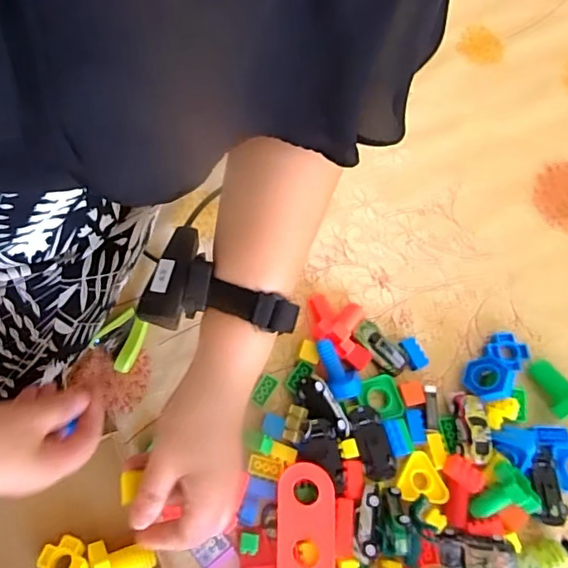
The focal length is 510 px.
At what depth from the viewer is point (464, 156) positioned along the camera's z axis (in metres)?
0.647

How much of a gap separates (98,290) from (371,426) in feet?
0.938

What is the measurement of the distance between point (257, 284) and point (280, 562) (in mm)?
288

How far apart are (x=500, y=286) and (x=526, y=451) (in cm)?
17.7

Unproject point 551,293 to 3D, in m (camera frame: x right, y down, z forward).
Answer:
(0.285, 0.006, 0.621)

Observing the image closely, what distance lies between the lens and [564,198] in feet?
2.170

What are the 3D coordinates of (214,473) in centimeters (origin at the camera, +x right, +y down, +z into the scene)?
(-5.0, 12.7, 35.4)

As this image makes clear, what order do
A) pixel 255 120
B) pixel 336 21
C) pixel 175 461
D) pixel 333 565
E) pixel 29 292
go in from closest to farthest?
pixel 336 21 < pixel 255 120 < pixel 175 461 < pixel 29 292 < pixel 333 565

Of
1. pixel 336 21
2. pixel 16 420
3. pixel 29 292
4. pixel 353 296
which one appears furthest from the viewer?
pixel 353 296

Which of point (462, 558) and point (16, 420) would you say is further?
point (462, 558)

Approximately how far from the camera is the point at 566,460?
563 mm

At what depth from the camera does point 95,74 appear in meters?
0.189

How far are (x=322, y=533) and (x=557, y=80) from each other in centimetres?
60.5

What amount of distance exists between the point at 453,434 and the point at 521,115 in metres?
0.402

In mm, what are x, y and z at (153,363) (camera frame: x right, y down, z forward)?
(-140, 81, 524)

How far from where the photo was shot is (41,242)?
1.182 ft

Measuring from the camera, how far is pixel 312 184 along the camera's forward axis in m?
0.340

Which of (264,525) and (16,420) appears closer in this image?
(16,420)

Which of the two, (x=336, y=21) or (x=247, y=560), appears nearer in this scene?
(x=336, y=21)

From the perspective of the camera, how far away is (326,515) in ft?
1.595

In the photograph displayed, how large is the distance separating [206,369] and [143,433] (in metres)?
0.191

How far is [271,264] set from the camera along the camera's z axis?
340mm

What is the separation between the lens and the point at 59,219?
35.2 centimetres
